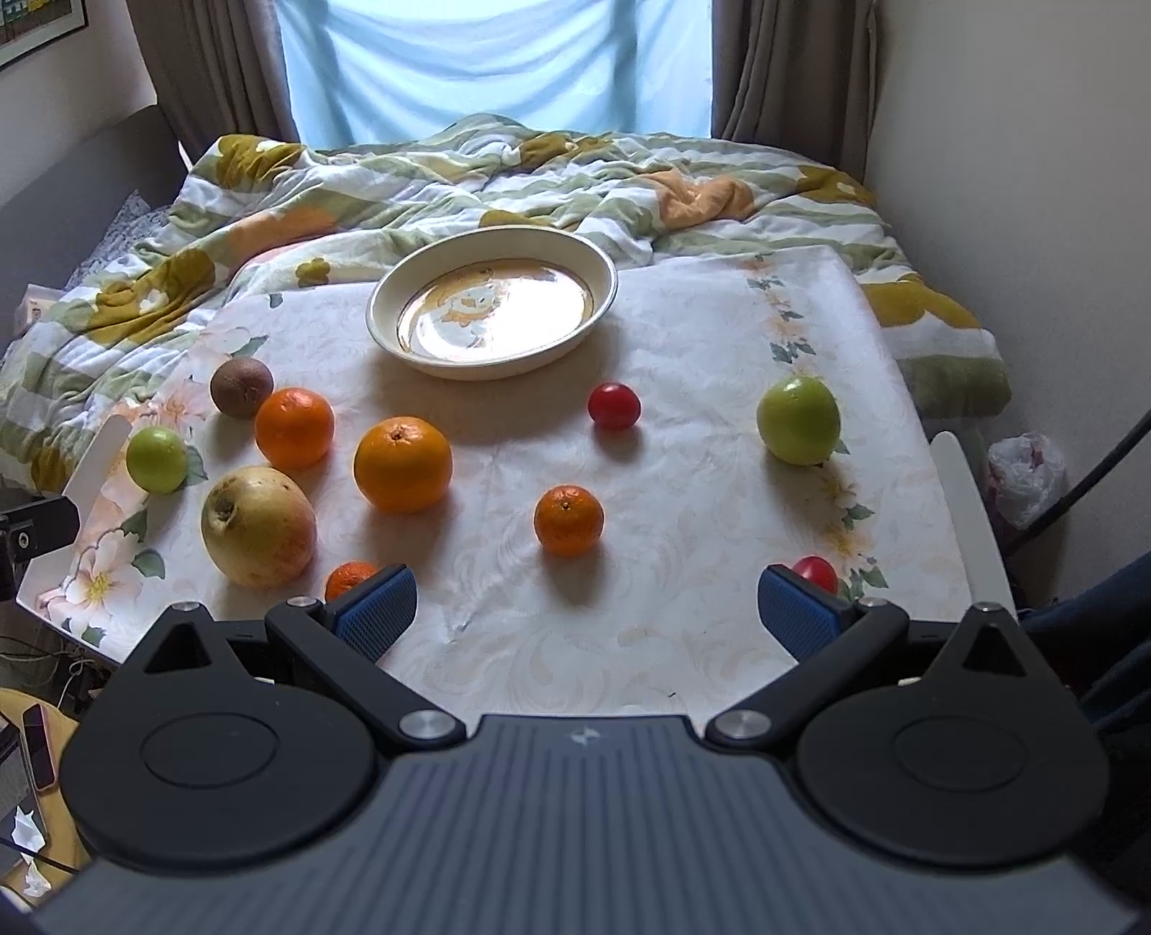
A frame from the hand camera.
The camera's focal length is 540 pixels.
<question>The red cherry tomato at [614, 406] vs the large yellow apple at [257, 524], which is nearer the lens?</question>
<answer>The large yellow apple</answer>
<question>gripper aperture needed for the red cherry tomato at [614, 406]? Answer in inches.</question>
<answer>1.3 in</answer>
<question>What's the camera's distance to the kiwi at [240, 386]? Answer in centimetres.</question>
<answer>34.1 cm</answer>
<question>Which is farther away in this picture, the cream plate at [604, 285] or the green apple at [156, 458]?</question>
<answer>The cream plate</answer>
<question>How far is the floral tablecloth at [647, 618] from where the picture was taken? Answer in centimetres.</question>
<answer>26.2 cm</answer>
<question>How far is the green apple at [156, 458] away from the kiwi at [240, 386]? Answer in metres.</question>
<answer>0.086 m</answer>
